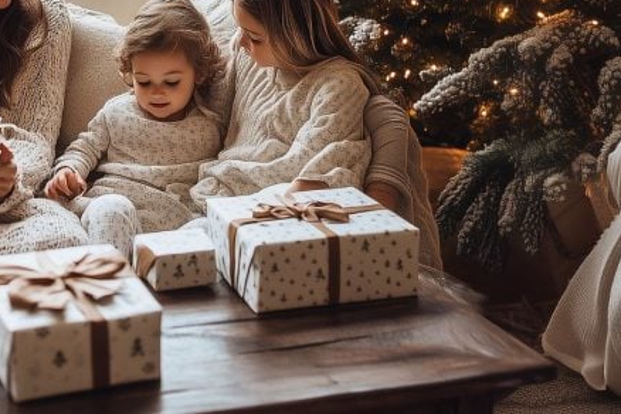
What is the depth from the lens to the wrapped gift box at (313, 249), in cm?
163.9
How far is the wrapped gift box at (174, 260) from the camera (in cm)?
168.8
